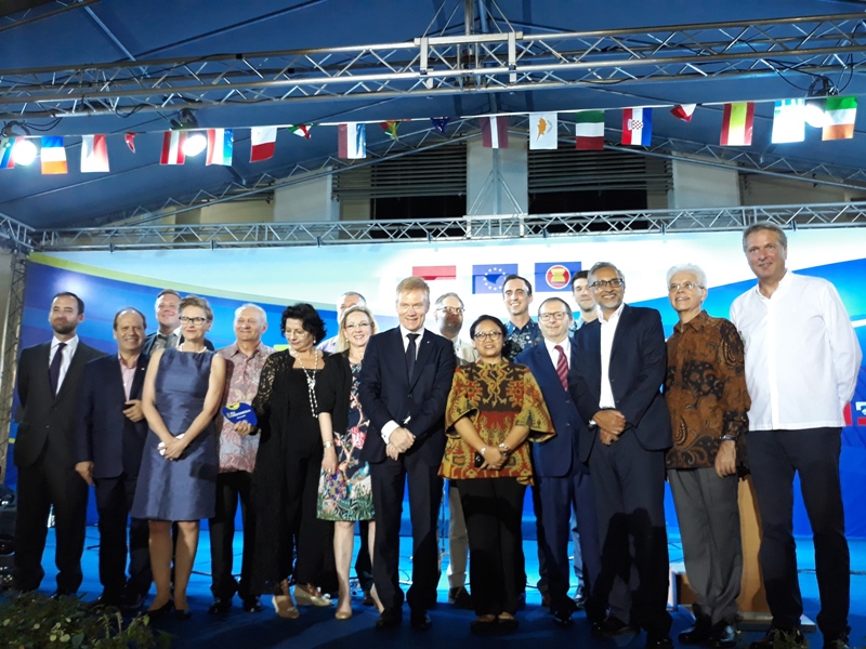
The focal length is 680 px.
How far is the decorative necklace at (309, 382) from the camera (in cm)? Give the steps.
Endpoints: (299, 354), (315, 417)
True size ≈ 36.8 cm
Apparent size = √((315 - 299)² + (417 - 354)²) = 65 px
Distance from the camera = focal length · true size / apparent size = 680 · 36.8 / 65 = 385.0 cm
